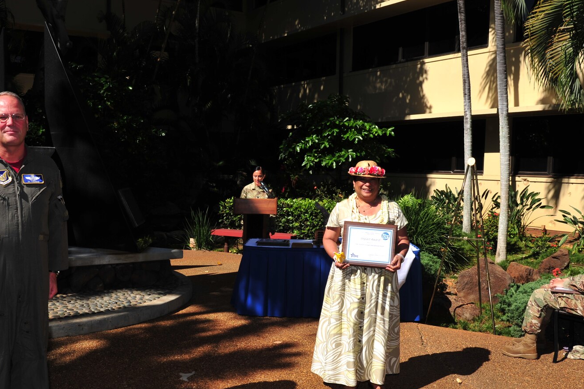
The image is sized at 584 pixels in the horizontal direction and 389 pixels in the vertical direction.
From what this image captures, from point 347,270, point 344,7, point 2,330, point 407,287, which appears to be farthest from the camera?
point 344,7

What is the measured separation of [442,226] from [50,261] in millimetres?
9171

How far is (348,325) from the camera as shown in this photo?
508 cm

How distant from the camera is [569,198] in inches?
563

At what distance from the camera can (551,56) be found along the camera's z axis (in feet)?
35.1

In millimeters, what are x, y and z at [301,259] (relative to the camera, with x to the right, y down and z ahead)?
(119, 790, 7738)

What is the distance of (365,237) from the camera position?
5041 millimetres

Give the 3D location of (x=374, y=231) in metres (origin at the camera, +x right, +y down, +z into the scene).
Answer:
(0.64, 0.29, 5.04)

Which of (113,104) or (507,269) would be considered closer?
(507,269)

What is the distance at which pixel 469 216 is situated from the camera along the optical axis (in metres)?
13.2

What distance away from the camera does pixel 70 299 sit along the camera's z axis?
25.5 feet

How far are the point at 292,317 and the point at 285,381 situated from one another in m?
2.29

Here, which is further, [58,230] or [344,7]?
[344,7]

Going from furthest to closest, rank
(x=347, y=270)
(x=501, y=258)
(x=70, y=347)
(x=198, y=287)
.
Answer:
(x=501, y=258) → (x=198, y=287) → (x=70, y=347) → (x=347, y=270)

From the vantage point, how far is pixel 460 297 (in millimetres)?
9435

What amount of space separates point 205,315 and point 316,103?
9.83 m

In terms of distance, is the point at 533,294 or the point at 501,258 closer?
the point at 533,294

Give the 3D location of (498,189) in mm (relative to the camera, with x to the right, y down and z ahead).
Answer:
(4869, -109, 15352)

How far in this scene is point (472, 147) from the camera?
1636cm

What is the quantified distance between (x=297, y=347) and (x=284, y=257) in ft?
4.85

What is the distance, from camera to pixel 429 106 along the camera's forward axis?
56.0 ft

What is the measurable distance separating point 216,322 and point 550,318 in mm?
3631

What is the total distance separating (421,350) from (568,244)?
25.4ft
